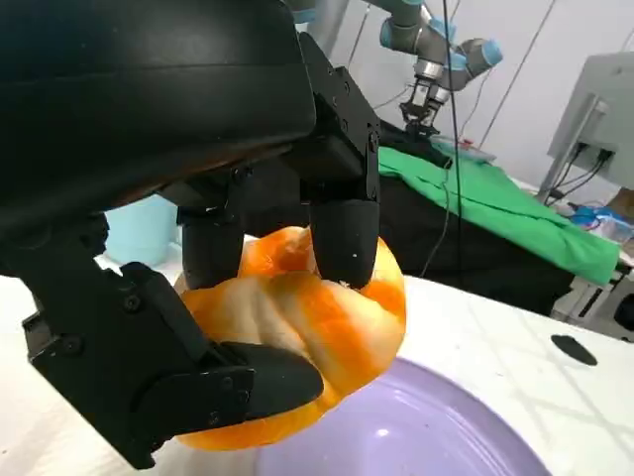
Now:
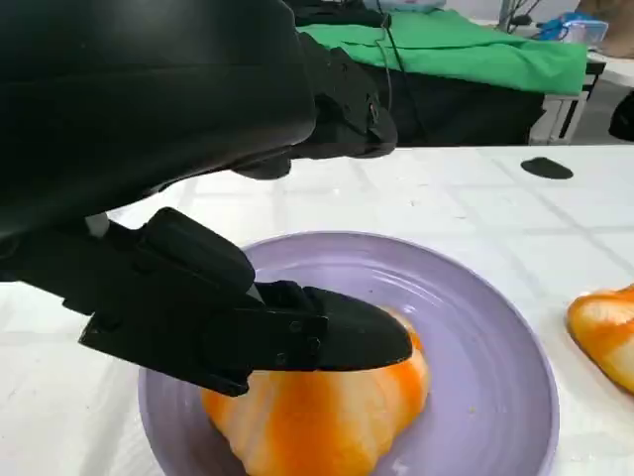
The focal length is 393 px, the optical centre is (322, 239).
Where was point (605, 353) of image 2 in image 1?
out of view
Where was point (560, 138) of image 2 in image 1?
[580, 317]
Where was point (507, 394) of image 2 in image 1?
out of view
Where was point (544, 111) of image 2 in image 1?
[571, 289]
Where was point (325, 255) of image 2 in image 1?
[394, 379]
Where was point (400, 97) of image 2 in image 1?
[451, 237]
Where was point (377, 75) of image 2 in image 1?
[435, 212]
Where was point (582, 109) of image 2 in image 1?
[605, 299]
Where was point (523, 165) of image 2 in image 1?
[553, 338]
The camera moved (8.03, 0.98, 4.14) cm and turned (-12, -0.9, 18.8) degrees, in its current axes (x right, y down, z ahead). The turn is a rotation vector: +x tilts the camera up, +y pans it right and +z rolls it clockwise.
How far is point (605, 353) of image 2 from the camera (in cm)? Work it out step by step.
Same point in image 1: out of view, so can't triangulate
Estimated depth ≈ 21.1 cm
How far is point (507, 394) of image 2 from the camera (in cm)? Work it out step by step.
Same point in image 1: out of view, so can't triangulate
Estimated depth ≈ 19.5 cm
